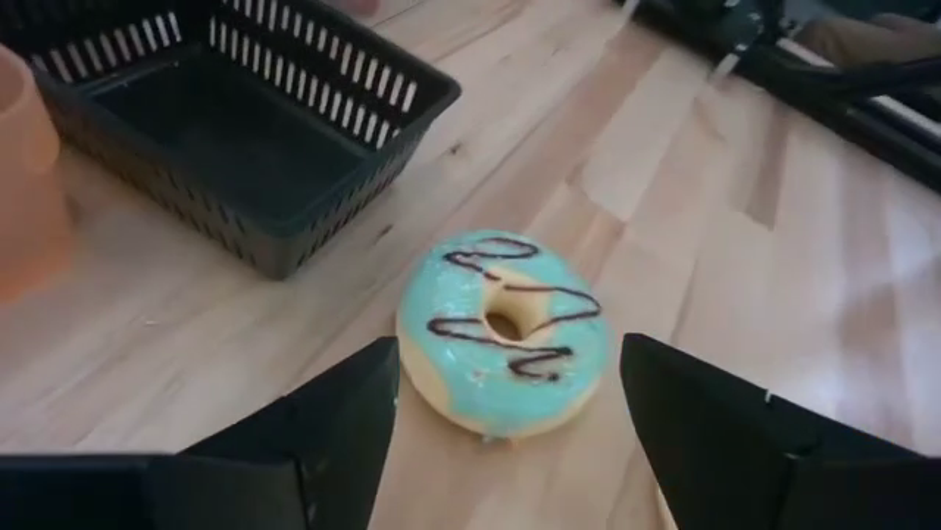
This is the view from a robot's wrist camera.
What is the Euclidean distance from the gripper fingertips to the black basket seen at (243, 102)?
Approximately 203 mm.
